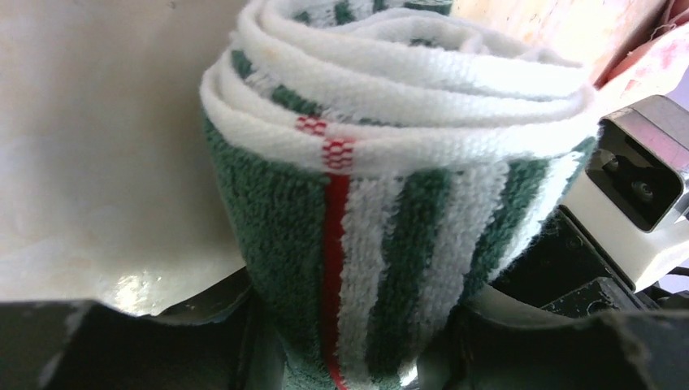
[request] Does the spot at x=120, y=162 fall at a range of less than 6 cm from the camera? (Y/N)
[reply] N
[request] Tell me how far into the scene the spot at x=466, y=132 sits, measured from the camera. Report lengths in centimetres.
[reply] Depth: 5.4 cm.
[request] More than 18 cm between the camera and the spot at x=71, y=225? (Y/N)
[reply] N
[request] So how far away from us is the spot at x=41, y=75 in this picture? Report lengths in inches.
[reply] 2.5 in or so.
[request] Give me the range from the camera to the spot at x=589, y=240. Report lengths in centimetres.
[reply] Looks like 16.3 cm.
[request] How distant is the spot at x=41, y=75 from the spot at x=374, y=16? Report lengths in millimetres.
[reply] Around 66 mm.
